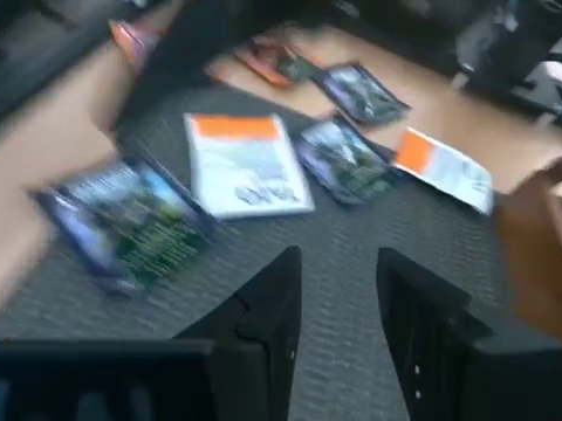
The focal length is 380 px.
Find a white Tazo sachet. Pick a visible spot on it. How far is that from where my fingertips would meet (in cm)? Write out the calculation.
Where the fingertips would meet: at (339, 275), depth ≈ 10.9 cm
White Tazo sachet: at (249, 183), depth ≈ 24.3 cm
Ahead = object depth - fingertip depth = 24.3 - 10.9 = 13.4 cm
Right of the fingertips ≈ -4.4 cm
Down from the fingertips ≈ -3.6 cm
Total distance = sqrt(ahead^2 + right^2 + down^2) = sqrt(13.4^2 + (-4.4)^2 + (-3.6)^2) = 14.6 cm
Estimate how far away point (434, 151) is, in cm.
32.4
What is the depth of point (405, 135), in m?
0.329
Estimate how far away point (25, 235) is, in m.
0.180
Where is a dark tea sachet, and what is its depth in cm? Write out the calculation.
Pixel: (132, 222)
Edge pixels: (78, 252), (174, 180)
Size in pixels = sqrt((174 - 78)^2 + (252 - 180)^2) = 120 px
Actual size ≈ 6.5 cm
Depth = focal length * actual size / size in pixels = 380 * 6.5 / 120 = 20.6 cm
